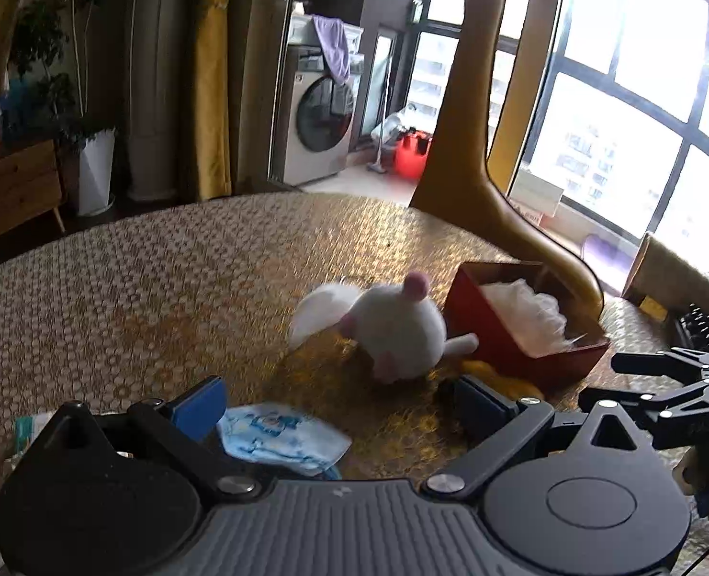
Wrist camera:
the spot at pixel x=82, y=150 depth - 115.1 centimeters
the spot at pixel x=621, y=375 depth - 44.6 centimeters
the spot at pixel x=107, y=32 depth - 105.2 centimeters
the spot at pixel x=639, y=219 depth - 205.2 centimeters
